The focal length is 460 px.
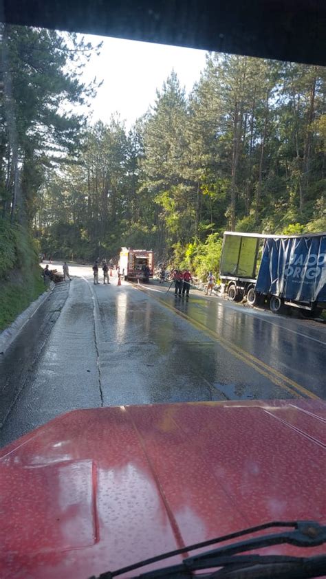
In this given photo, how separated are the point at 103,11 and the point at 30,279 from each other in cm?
2002

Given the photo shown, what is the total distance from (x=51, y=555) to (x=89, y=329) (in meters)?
12.5

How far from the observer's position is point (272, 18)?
682 cm

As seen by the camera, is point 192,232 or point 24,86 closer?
point 24,86

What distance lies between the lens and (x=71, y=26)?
24.1 feet

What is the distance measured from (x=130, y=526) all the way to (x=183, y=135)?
163 ft

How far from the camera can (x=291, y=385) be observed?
7855 mm

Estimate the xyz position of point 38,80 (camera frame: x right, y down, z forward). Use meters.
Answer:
(-5.20, -8.77, 19.41)

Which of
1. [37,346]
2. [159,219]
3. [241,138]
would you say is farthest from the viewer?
[159,219]

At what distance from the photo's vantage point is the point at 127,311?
1794cm

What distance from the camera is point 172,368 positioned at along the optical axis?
9.01 meters

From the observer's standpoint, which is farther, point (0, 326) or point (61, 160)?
point (61, 160)

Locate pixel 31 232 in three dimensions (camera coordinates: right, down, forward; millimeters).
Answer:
(-10868, -4739, 38219)

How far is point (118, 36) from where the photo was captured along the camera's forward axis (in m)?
7.53

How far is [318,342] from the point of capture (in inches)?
510

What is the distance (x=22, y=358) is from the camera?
9.97 meters

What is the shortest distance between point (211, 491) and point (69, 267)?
231ft

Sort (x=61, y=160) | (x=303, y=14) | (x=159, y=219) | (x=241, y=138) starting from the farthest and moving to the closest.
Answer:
(x=159, y=219) > (x=241, y=138) > (x=61, y=160) > (x=303, y=14)

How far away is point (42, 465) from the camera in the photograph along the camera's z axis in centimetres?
216

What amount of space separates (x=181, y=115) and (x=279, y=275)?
36.8 m

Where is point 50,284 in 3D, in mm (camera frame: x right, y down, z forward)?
(-8422, -386, 34688)

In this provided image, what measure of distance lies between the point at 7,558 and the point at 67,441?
1.06 m
